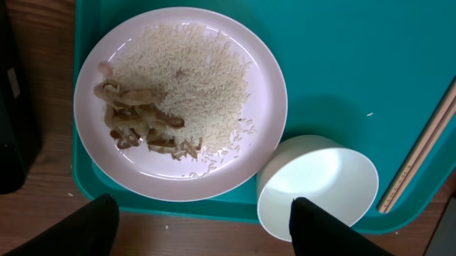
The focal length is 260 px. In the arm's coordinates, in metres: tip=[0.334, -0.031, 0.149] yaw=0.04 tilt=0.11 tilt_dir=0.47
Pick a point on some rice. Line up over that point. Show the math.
Rice: pixel (178, 60)
Going straight down, the gripper lands at: (188, 93)
Gap right in the image ~ -0.007 m
Gap up in the image ~ 0.027 m
Image right, in the arm's axes = (cos(yaw), sin(yaw)) = (cos(0.04), sin(0.04)) = (0.999, 0.040)
Image up, in the arm's axes = (-sin(yaw), cos(yaw)) = (-0.040, 0.999)
Move = gap right * image right + gap up * image up = -0.007 * (0.999, 0.040) + 0.027 * (-0.040, 0.999) = (-0.008, 0.027) m
New position = tip + move = (0.334, -0.031) + (-0.008, 0.027) = (0.326, -0.004) m
Distance to move = sqrt((-0.008)**2 + 0.027**2) = 0.028 m
Already lined up (within 0.02 m)? 0.028 >= 0.02, so no
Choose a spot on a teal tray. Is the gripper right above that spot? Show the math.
Teal tray: pixel (357, 31)
Going straight down, the gripper lands at: (188, 93)
Gap right in the image ~ 0.153 m
Gap up in the image ~ 0.051 m
Image right, in the arm's axes = (cos(yaw), sin(yaw)) = (cos(0.04), sin(0.04)) = (0.999, 0.040)
Image up, in the arm's axes = (-sin(yaw), cos(yaw)) = (-0.040, 0.999)
Move = gap right * image right + gap up * image up = 0.153 * (0.999, 0.040) + 0.051 * (-0.040, 0.999) = (0.151, 0.057) m
New position = tip + move = (0.334, -0.031) + (0.151, 0.057) = (0.485, 0.026) m
Distance to move = sqrt(0.151**2 + 0.057**2) = 0.161 m
Lined up (within 0.02 m)? 0.161 >= 0.02, so no
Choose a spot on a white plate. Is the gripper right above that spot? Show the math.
White plate: pixel (159, 177)
Going straight down, the gripper lands at: (188, 93)
Gap right in the image ~ -0.031 m
Gap up in the image ~ -0.094 m
Image right, in the arm's axes = (cos(yaw), sin(yaw)) = (cos(0.04), sin(0.04)) = (0.999, 0.040)
Image up, in the arm's axes = (-sin(yaw), cos(yaw)) = (-0.040, 0.999)
Move = gap right * image right + gap up * image up = -0.031 * (0.999, 0.040) + (-0.094) * (-0.040, 0.999) = (-0.027, -0.095) m
New position = tip + move = (0.334, -0.031) + (-0.027, -0.095) = (0.307, -0.126) m
Distance to move = sqrt((-0.027)**2 + (-0.095)**2) = 0.099 m
Lined up (within 0.02 m)? 0.099 >= 0.02, so no
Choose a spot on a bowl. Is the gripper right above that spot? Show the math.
Bowl: pixel (317, 170)
Going straight down, the gripper lands at: (188, 93)
Gap right in the image ~ 0.142 m
Gap up in the image ~ -0.098 m
Image right, in the arm's axes = (cos(yaw), sin(yaw)) = (cos(0.04), sin(0.04)) = (0.999, 0.040)
Image up, in the arm's axes = (-sin(yaw), cos(yaw)) = (-0.040, 0.999)
Move = gap right * image right + gap up * image up = 0.142 * (0.999, 0.040) + (-0.098) * (-0.040, 0.999) = (0.146, -0.092) m
New position = tip + move = (0.334, -0.031) + (0.146, -0.092) = (0.480, -0.123) m
Distance to move = sqrt(0.146**2 + (-0.092)**2) = 0.173 m
Lined up (within 0.02 m)? 0.173 >= 0.02, so no
